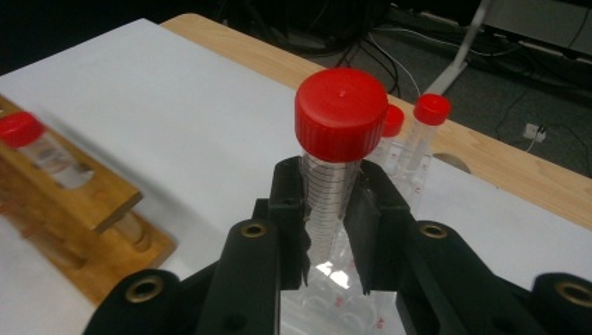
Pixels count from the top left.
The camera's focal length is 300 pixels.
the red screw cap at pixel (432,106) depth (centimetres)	18.8
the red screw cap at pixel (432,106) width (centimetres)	1.9
